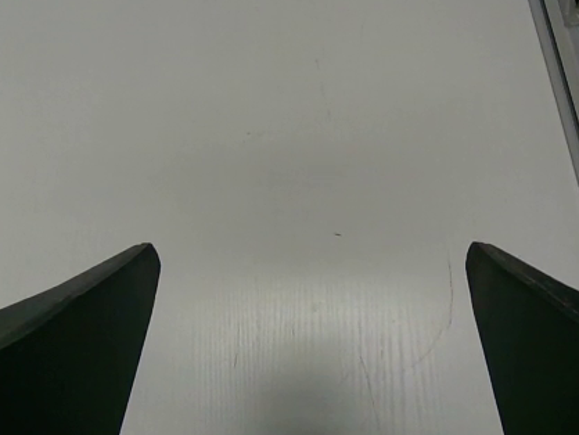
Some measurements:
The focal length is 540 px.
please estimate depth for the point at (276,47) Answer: It's about 46.7 centimeters away.
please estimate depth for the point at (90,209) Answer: It's about 43.7 centimeters away.
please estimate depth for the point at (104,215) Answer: It's about 43.5 centimeters away.
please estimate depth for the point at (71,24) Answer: It's about 48.1 centimeters away.
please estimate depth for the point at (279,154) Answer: It's about 44.2 centimeters away.
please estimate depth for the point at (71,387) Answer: It's about 10.3 centimeters away.
